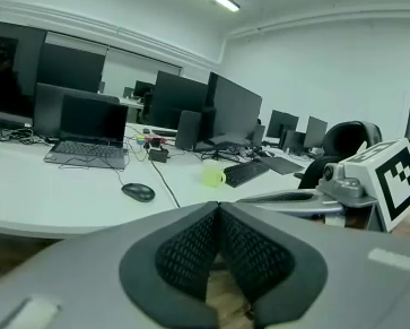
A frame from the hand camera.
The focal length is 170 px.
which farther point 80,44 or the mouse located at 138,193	point 80,44
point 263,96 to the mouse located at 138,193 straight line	2.90 metres
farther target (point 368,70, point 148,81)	point 148,81
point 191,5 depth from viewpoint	2.65 metres
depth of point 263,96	2.79 metres
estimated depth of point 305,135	1.69 metres
